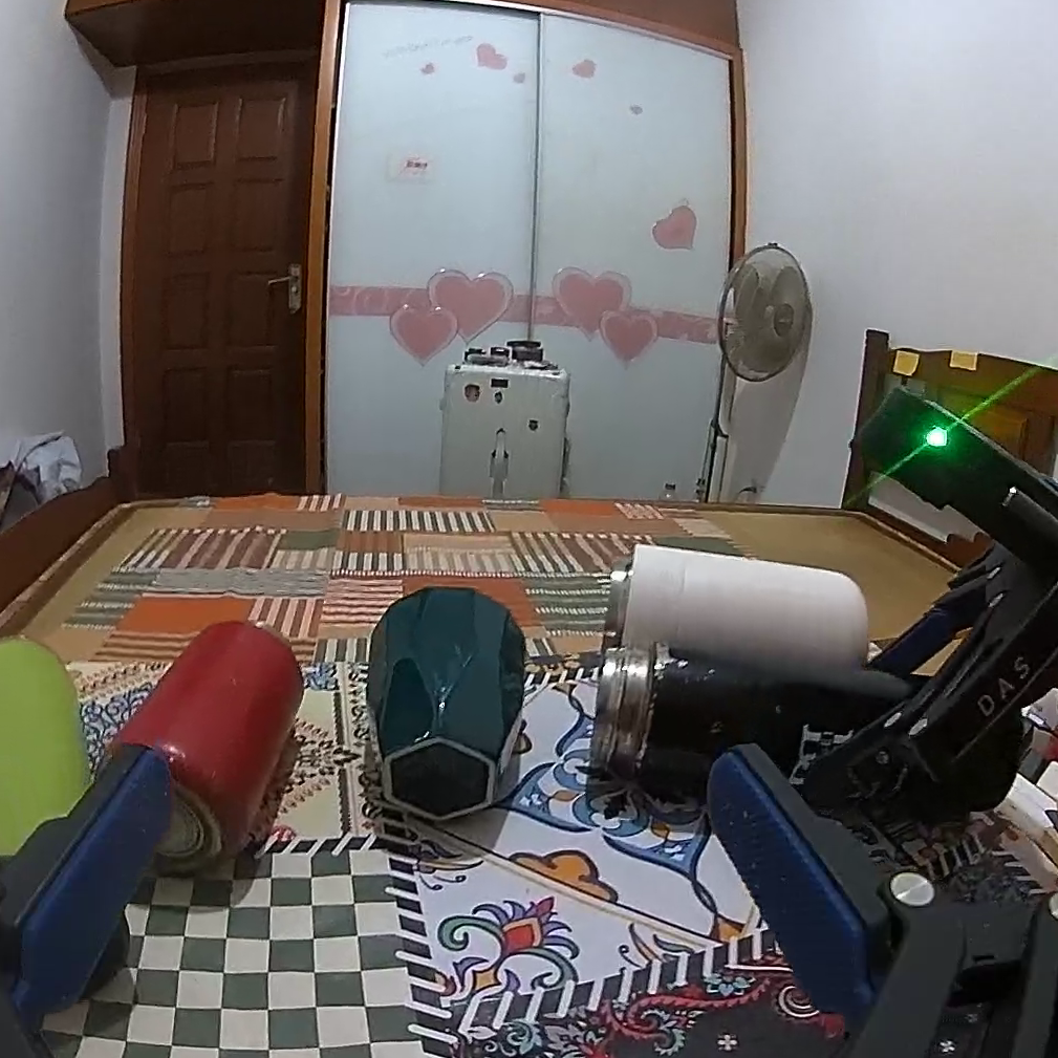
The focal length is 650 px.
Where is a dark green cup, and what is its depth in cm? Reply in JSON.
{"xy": [447, 719], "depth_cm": 23.1}
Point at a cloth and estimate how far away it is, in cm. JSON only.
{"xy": [274, 1023], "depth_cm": 15.2}
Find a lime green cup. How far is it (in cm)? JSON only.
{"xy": [12, 740], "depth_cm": 18.5}
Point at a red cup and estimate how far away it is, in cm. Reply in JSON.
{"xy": [221, 730], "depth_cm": 21.8}
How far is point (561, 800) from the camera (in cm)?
26.0
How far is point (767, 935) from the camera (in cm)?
17.9
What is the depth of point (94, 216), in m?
2.18
